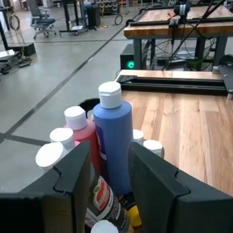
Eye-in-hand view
tool-frame up/down offset to the printed label seen at (101, 200):
down 9.3 centimeters
the printed label seen at (101, 200) approach depth from the fingertips:
7.1 centimeters
